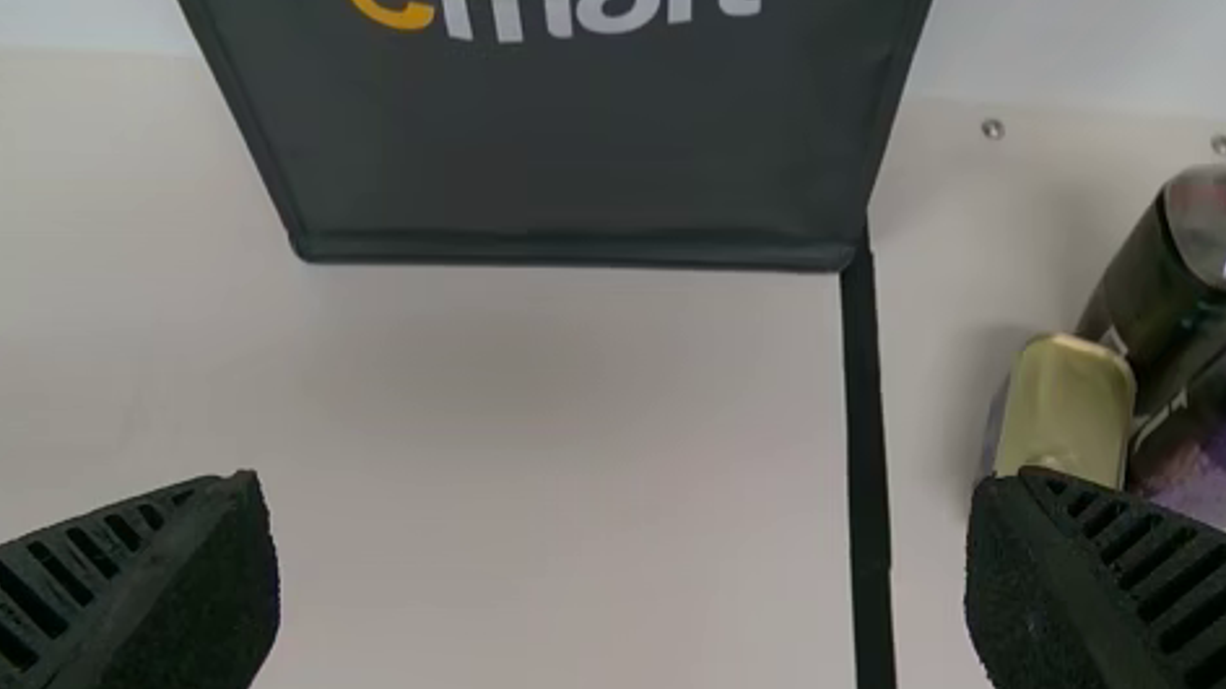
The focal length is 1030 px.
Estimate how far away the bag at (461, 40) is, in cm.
40.1
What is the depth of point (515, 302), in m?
0.527
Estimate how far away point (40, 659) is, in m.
0.080
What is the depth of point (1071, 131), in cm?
60.2
